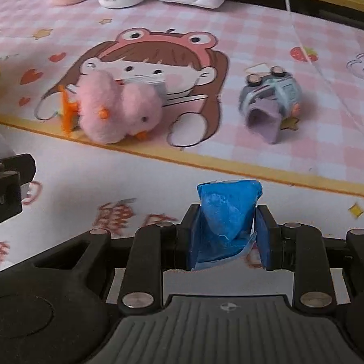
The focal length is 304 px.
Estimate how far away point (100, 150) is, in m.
0.261
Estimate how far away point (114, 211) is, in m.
0.222
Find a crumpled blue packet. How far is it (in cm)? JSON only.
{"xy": [229, 215], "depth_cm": 13.5}
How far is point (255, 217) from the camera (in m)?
0.135
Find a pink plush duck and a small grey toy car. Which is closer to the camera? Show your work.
Pink plush duck: at (115, 110), depth: about 23.4 cm
Small grey toy car: at (272, 99), depth: about 27.4 cm
Comparison: 23.4 < 27.4
Closer: pink plush duck
